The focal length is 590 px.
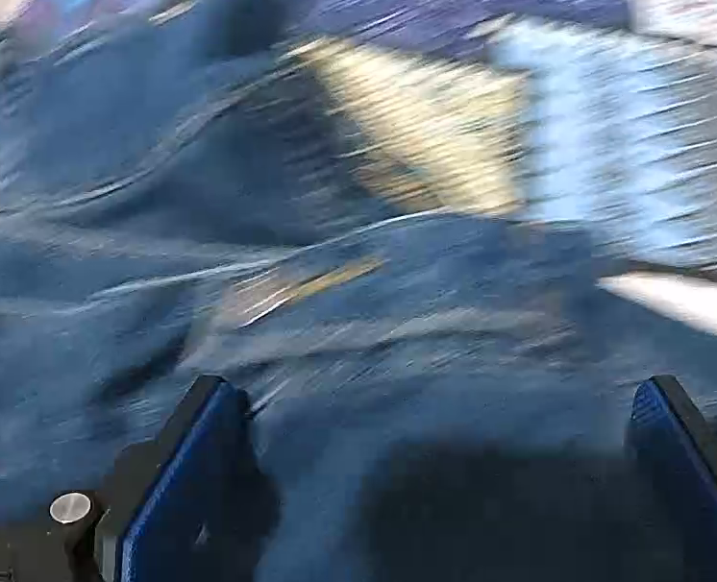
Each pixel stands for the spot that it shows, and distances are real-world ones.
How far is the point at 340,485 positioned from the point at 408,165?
0.400 ft

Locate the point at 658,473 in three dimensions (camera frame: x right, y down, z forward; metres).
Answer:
(0.053, 0.034, 0.094)

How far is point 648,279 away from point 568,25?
0.459ft

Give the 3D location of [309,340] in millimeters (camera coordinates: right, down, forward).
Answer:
(-10, 10, 123)

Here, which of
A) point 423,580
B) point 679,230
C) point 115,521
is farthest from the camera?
point 679,230

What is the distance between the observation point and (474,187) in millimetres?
195

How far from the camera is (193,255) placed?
0.455 feet

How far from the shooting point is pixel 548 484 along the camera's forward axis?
0.10m

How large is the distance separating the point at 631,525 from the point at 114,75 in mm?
188

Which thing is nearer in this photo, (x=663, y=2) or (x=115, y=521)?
(x=115, y=521)

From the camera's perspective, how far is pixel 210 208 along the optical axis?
0.478 ft

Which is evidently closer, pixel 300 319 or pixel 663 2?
pixel 300 319

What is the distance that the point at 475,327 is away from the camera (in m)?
0.12

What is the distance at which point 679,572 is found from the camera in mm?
92

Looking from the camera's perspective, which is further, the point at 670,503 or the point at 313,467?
the point at 313,467

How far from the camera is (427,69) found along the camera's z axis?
0.23 m

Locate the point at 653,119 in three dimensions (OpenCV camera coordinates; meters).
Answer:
(0.113, -0.065, 0.202)

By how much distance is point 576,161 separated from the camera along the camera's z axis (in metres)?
0.20

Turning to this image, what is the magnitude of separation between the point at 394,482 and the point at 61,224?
110 mm

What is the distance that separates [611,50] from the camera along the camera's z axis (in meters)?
0.23

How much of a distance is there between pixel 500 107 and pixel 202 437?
0.17 metres

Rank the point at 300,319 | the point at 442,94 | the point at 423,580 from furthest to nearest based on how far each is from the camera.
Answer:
the point at 442,94
the point at 300,319
the point at 423,580

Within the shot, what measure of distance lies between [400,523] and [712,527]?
0.06 meters
